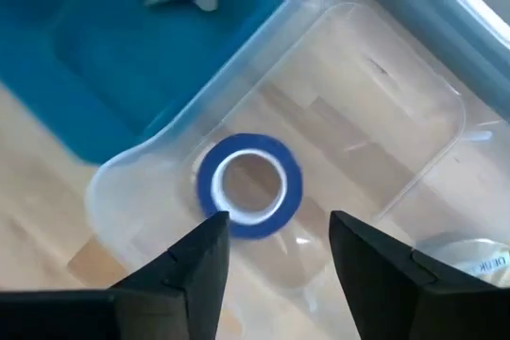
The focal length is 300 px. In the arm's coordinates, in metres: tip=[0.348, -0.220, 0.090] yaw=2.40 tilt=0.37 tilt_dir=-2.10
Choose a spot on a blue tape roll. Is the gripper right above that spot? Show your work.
Blue tape roll: pixel (254, 225)
Spot straight below the gripper: (282, 202)
Gap right in the picture ≈ -0.016 m
Gap up in the picture ≈ -0.013 m
Picture right, in the arm's axes = (cos(yaw), sin(yaw)) = (cos(2.40), sin(2.40)) = (-0.737, 0.675)
Picture up, in the arm's axes = (-sin(yaw), cos(yaw)) = (-0.675, -0.737)
Move = gap right * picture right + gap up * picture up = -0.016 * (-0.737, 0.675) + (-0.013) * (-0.675, -0.737) = (0.021, -0.001) m
Target = tip + move = (0.348, -0.220) + (0.021, -0.001) = (0.369, -0.221) m
Distance to move = sqrt(0.021^2 + (-0.001)^2) = 0.021 m
Lined up (within 0.02 m)? 0.021 >= 0.02, so no
